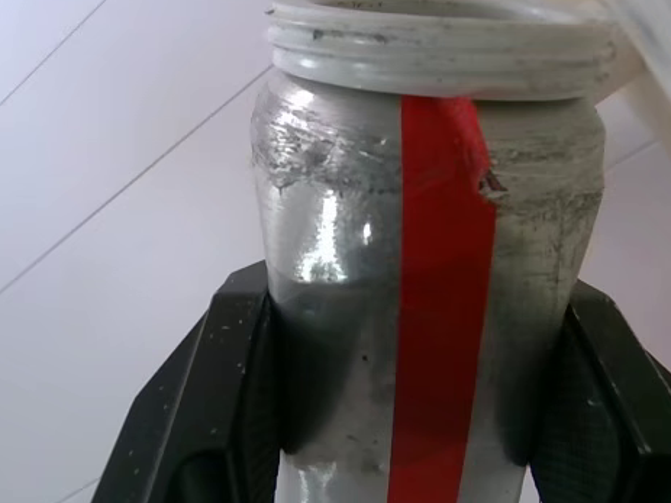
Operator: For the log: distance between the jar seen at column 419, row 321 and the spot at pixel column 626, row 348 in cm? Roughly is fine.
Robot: 3 cm
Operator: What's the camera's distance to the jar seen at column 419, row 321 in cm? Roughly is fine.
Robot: 7 cm
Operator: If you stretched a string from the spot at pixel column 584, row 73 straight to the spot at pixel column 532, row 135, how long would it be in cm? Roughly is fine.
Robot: 1 cm
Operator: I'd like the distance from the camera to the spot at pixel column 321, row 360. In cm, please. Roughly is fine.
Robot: 7 cm
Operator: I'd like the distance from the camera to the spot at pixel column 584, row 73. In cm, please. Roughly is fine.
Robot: 6 cm
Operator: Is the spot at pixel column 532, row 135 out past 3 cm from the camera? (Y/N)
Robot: Y
